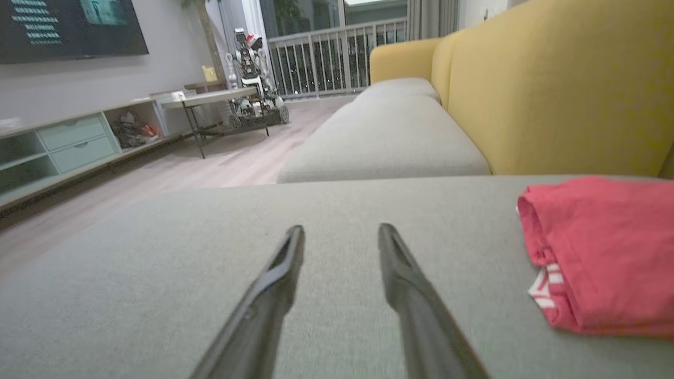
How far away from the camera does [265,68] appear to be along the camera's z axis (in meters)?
2.973

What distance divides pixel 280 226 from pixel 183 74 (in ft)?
11.222

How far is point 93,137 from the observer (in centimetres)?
191.7

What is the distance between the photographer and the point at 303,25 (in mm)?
3604

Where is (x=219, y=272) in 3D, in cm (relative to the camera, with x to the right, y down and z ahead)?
(-13.5, 9.5, 30.7)

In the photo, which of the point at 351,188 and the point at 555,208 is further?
the point at 351,188

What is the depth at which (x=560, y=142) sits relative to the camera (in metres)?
0.523

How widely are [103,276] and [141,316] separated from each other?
12.0 cm

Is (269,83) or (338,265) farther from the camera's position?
(269,83)

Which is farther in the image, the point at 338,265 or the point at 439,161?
the point at 439,161

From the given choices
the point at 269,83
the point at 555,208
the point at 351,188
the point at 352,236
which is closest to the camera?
the point at 555,208

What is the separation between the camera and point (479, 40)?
0.838 metres

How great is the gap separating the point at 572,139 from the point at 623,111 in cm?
9.0

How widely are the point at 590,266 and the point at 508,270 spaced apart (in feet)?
0.201

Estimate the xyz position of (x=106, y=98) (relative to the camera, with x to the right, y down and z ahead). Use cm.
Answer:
(-200.7, -79.1, 227.3)

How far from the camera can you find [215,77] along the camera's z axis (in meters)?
3.060

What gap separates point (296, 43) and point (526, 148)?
148.63 inches

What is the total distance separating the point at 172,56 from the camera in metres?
2.865

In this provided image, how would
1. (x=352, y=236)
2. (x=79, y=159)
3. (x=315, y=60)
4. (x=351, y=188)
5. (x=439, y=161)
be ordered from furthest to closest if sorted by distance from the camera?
1. (x=315, y=60)
2. (x=79, y=159)
3. (x=439, y=161)
4. (x=351, y=188)
5. (x=352, y=236)

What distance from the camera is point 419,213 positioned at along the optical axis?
1.171ft

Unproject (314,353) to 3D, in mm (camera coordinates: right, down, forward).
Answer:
(-18, 131, 214)

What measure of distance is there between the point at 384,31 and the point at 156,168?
9.780ft

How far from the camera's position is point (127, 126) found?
7.583 feet
